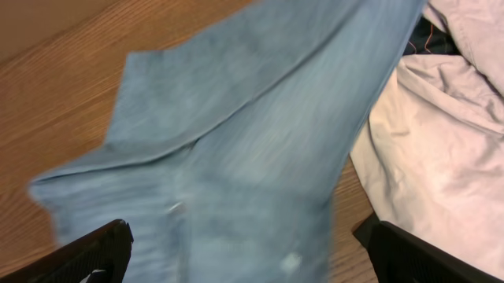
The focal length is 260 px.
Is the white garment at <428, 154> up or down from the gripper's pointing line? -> It's down in the gripper's frame.
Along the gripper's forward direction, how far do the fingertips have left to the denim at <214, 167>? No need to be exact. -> It's 26 cm.
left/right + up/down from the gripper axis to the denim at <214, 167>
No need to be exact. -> It's 5 cm to the left and 13 cm down.
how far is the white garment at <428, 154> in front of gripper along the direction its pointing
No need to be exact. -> 21 cm forward.
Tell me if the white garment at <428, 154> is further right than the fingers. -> yes
